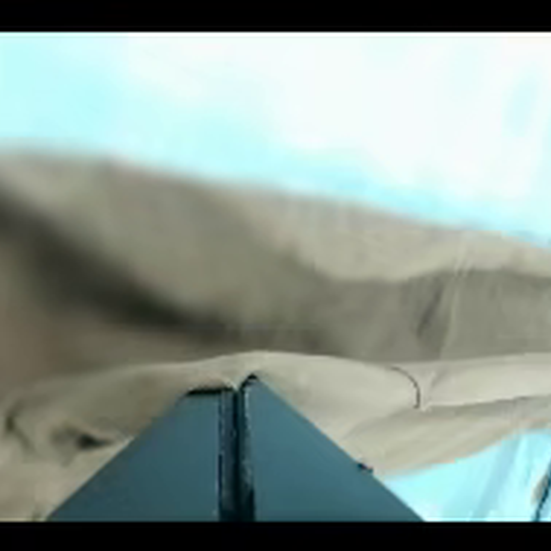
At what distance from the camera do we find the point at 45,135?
218 millimetres

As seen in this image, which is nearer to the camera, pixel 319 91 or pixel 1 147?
pixel 1 147

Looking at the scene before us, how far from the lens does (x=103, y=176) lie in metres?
0.24

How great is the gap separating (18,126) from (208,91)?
77 millimetres

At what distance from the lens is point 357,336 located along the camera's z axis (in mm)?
398

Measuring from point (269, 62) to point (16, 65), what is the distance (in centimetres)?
10.8

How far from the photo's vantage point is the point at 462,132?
408 mm

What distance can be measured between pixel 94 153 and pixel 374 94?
156 millimetres

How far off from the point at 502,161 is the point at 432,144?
9.0 centimetres

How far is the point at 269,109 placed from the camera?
0.29 metres

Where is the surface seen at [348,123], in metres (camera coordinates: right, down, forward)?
(0.034, -0.071, 0.329)

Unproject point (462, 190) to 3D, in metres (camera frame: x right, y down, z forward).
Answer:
(0.113, -0.051, 0.431)

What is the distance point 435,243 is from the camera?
0.43 meters

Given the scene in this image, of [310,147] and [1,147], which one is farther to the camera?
[310,147]

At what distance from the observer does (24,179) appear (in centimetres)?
21.7

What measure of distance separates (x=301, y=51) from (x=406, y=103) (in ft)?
0.29

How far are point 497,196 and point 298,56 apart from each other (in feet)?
0.74

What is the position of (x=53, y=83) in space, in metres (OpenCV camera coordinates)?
(-0.068, -0.060, 0.215)

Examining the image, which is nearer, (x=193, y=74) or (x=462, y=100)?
(x=193, y=74)

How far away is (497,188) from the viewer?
463 mm

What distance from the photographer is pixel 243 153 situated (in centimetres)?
28.5
